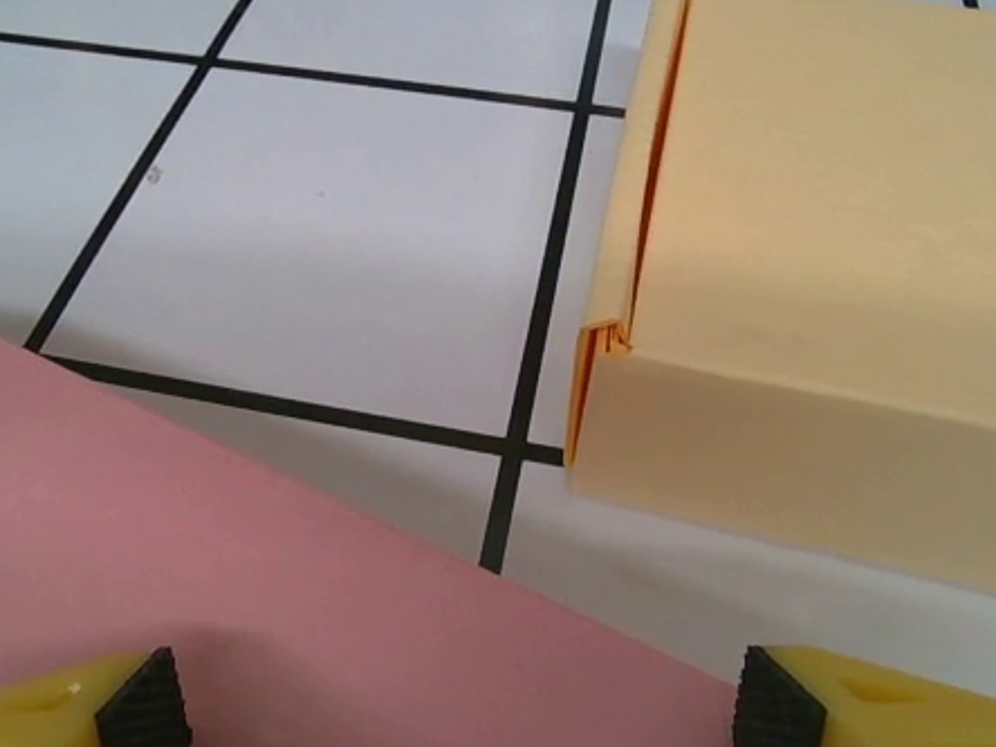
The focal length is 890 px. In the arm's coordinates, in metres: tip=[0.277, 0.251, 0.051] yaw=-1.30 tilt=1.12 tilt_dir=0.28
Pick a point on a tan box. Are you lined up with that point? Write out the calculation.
Tan box: at (871, 335)
Spot straight below the gripper: (459, 705)
Gap right in the picture: about 0.060 m
Gap up in the picture: about 0.051 m
Picture right, in the arm's axes = (cos(yaw), sin(yaw)) = (cos(-1.30), sin(-1.30)) = (0.267, -0.964)
Picture up, in the arm's axes = (-sin(yaw), cos(yaw)) = (0.964, 0.267)
Move = gap right * picture right + gap up * picture up = 0.060 * (0.267, -0.964) + 0.051 * (0.964, 0.267) = (0.065, -0.044) m
Target = tip + move = (0.277, 0.251) + (0.065, -0.044) = (0.342, 0.207) m
Length of the move = sqrt(0.065^2 + (-0.044)^2) = 0.078 m
Lined up (within 0.02 m)? 0.078 >= 0.02, so no
